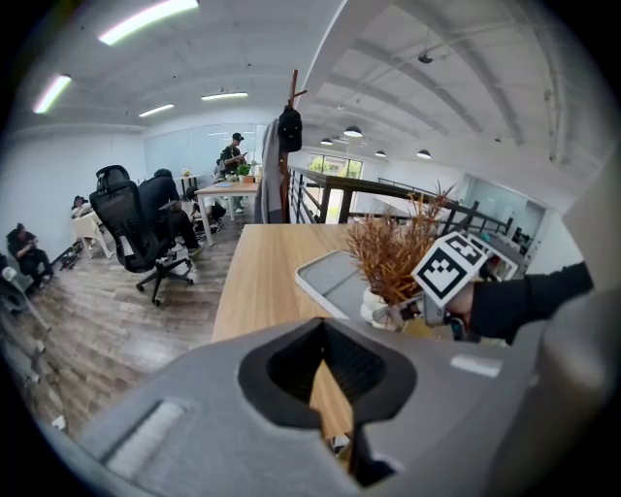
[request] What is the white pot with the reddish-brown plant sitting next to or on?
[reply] The pot is by the grey tray on the wooden table.
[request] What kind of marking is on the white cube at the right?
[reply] Black-and-white square marker patterns
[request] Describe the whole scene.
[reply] This is a wide fisheye view of a bright, open office with white walls, strip lights and a wood-look floor. A grey gripper is in the foreground by a wooden table, and a dark-sleeved arm reaches in from the right. Several people are in the background on the left, near an office chair and a desk.
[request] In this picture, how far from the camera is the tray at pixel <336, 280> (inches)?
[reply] 15.9 in
